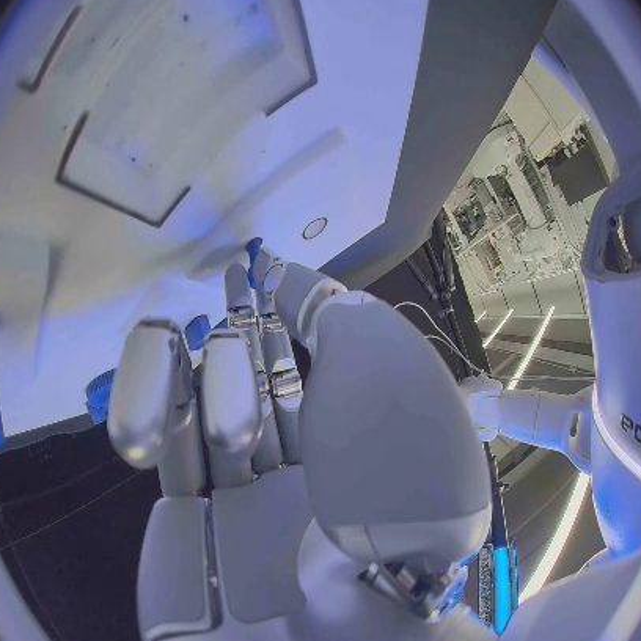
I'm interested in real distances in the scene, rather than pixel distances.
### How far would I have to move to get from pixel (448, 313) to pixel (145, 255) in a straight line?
around 738 millimeters

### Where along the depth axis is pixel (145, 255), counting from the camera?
around 85 millimeters

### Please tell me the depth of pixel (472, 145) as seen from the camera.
around 184 millimeters

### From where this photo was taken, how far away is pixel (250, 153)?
around 78 millimeters

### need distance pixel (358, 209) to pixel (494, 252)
around 3695 millimeters

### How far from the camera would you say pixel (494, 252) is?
around 2607 millimeters

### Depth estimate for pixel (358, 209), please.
around 187 millimeters

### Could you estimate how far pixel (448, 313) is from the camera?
around 621 millimeters

